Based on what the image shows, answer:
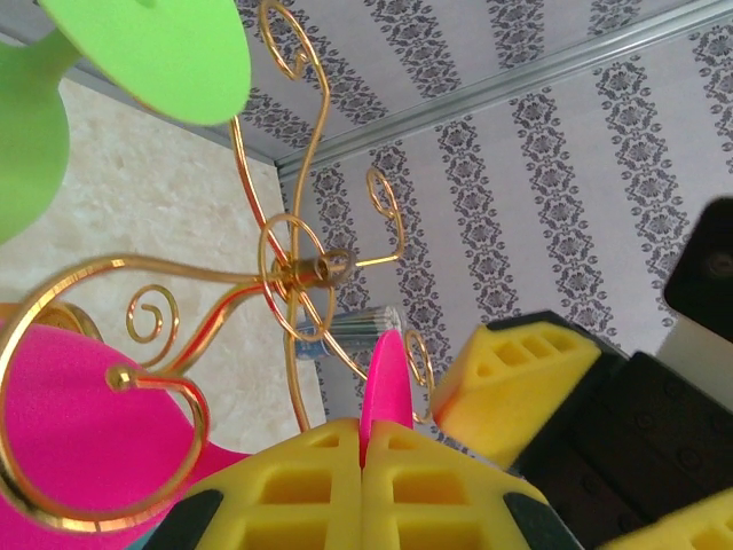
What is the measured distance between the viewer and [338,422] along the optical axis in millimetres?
88

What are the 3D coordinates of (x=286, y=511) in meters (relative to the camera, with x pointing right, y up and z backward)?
(-0.010, -0.031, -0.059)

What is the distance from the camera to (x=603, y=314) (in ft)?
2.370

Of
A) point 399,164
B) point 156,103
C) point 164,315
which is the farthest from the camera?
point 399,164

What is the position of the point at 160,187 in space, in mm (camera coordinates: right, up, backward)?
(-256, 118, -580)

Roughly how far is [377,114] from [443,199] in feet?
0.646

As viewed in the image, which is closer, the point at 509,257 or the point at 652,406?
the point at 652,406

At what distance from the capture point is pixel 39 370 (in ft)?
0.395

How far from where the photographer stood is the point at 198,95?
0.122 metres

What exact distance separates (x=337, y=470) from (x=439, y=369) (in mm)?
782

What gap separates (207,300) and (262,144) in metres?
0.362

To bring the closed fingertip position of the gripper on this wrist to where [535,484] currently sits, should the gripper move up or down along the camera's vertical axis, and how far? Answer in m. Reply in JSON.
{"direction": "down", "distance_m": 0.046}

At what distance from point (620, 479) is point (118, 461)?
0.161 m

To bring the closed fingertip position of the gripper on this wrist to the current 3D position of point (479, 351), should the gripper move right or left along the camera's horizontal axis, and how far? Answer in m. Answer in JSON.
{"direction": "right", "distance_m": 0.037}

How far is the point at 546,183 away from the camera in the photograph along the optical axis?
2.484ft

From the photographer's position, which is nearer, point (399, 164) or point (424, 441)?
point (424, 441)

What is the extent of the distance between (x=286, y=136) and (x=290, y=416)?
0.495 m

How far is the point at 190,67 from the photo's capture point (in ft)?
0.401

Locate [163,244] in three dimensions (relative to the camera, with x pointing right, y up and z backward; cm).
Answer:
(-24.5, 4.3, -56.1)

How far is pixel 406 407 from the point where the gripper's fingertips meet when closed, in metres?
0.038

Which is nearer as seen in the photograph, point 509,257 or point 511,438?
point 511,438

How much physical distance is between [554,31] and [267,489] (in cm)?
78.5

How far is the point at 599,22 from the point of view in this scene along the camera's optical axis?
2.189 ft

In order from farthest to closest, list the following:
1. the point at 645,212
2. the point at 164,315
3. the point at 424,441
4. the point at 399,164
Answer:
the point at 399,164
the point at 645,212
the point at 164,315
the point at 424,441

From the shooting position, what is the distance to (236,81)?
13.7cm

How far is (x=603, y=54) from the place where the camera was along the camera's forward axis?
2.333 feet

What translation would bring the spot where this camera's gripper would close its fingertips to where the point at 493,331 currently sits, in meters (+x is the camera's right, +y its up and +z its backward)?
(0.045, 0.016, -0.059)
